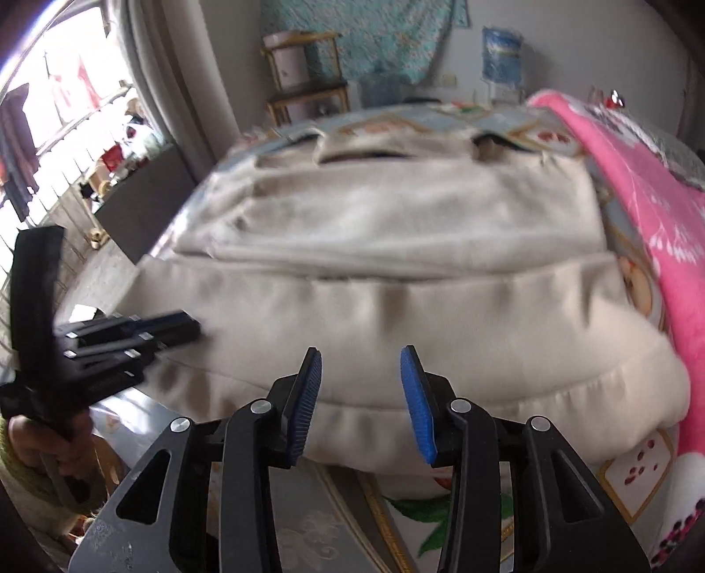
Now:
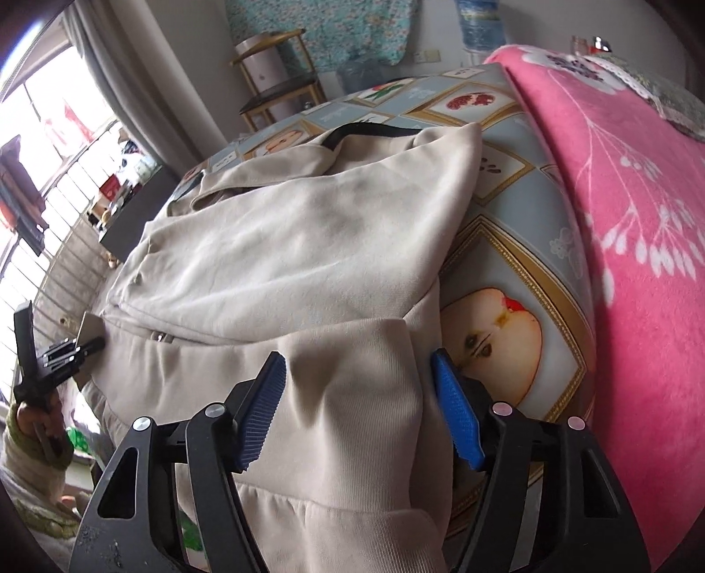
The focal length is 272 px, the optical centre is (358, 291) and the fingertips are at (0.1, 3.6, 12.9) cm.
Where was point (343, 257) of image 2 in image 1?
[547, 227]
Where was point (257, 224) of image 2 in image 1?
[438, 188]
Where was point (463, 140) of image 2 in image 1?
[582, 168]
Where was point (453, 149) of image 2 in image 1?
[577, 172]
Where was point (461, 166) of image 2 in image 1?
[588, 184]
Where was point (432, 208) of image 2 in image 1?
[585, 207]
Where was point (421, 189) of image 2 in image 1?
[568, 194]
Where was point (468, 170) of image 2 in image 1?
[593, 188]
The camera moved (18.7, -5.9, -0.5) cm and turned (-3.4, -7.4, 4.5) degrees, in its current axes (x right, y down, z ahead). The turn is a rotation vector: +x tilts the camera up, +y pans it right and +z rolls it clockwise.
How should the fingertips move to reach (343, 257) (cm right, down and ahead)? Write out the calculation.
Match in image 1: (547, 227)
Lens distortion: too large to triangulate
Depth: about 16.6 cm
Right of the camera = (x - centre x) * depth / focal length = (343 - 358) * 16.6 / 272 = -0.9 cm
Down from the camera = (y - centre y) * depth / focal length = (257 - 291) * 16.6 / 272 = -2.1 cm
From the fingertips = (right, down, depth) - fingertips = (-0.9, -2.1, 16.6) - (0.1, 3.6, 12.9) = (-1.0, -5.7, 3.7) cm
Would the fingertips close on that exact spot? no
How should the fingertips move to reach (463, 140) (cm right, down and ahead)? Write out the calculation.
Match in image 1: (582, 168)
Lens distortion: too large to triangulate
Depth: about 17.0 cm
Right of the camera: about 7.9 cm
Down from the camera: about -11.3 cm
From the fingertips = (right, down, depth) - fingertips = (7.9, -11.3, 17.0) - (0.1, 3.6, 12.9) = (7.8, -14.9, 4.1) cm
Would the fingertips close on that exact spot? no
